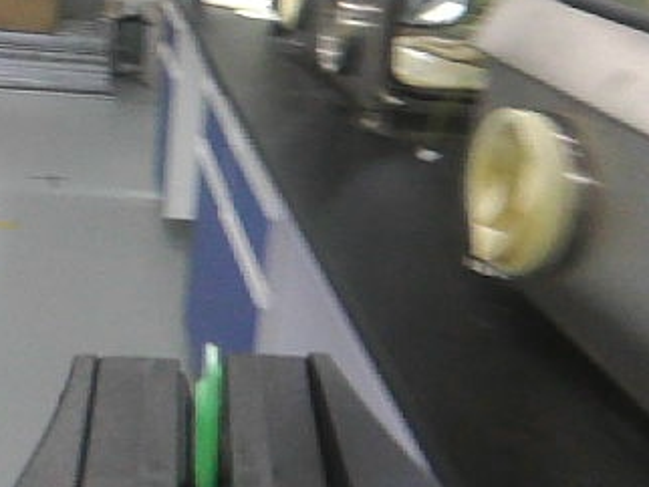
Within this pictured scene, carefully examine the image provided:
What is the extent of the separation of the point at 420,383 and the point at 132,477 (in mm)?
744

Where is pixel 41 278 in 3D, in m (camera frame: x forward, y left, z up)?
(2.508, 0.725, -0.095)

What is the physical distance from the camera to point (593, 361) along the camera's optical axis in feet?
2.738

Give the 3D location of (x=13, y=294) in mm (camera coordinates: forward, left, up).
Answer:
(2402, 765, -131)

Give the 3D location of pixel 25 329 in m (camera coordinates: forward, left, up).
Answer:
(2.251, 0.687, -0.201)

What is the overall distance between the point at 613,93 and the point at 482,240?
186 millimetres

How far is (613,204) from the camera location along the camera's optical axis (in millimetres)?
800

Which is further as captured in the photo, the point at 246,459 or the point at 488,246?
the point at 488,246

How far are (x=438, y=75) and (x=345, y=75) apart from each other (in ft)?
0.534

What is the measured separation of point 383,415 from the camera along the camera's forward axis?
77.4 centimetres

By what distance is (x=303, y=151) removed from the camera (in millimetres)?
1394

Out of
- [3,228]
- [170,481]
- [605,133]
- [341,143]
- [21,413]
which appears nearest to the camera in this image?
[170,481]

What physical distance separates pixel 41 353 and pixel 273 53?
0.830 metres

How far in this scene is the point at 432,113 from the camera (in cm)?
155.1

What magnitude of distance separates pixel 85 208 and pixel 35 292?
24.61 inches

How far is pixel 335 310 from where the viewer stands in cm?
127.6

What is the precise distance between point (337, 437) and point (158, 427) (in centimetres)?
1.8

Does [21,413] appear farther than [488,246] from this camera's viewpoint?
Yes

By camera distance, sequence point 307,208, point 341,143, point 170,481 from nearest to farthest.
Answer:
point 170,481
point 307,208
point 341,143

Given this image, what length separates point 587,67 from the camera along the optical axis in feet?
2.730

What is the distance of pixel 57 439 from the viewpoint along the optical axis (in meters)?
0.098

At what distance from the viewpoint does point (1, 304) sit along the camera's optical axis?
233.7 centimetres

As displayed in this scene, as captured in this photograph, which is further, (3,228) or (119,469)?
(3,228)
